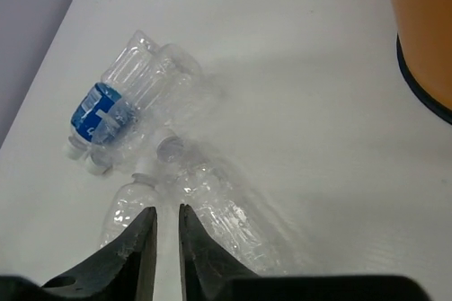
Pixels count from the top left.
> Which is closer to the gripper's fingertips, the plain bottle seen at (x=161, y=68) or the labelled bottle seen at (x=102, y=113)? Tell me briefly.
The nearer one: the plain bottle.
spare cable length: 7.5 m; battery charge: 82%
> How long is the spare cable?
The spare cable is 7.5 m long.
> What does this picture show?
It shows a dark gripper in front of a group of clear plastic bottles on a white surface, with part of an orange object in the corner.
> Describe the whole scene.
Several clear plastic bottles lie close together on a white surface, and one of them has a blue label. Part of an orange object with a black base shows at the upper right. Dark gripper fingers reach in from the bottom edge.
